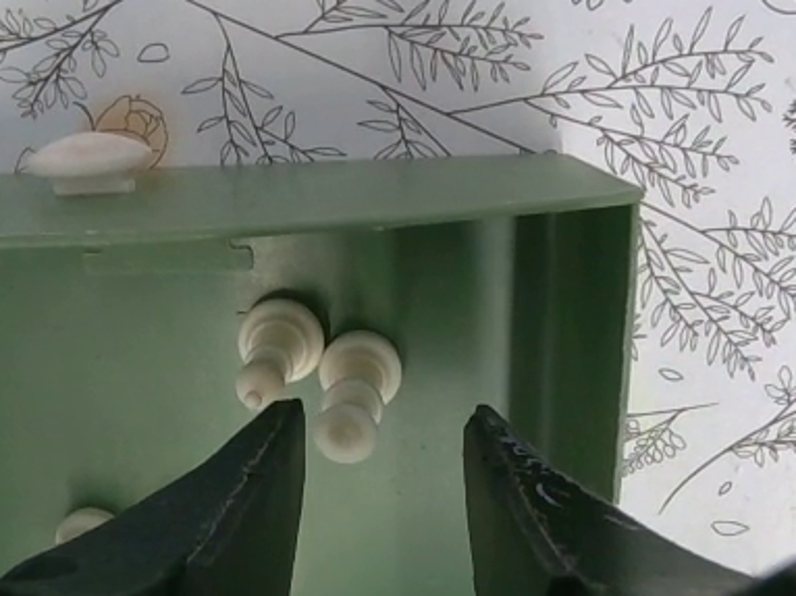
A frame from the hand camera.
Q: What's the spacing between the jaw tips and the green tray at x=142, y=204?
A: The green tray at x=142, y=204 is 56 mm away.
Q: Tell the distance of the fingers tips to the cream peg at x=350, y=426.
A: The cream peg at x=350, y=426 is 10 mm away.
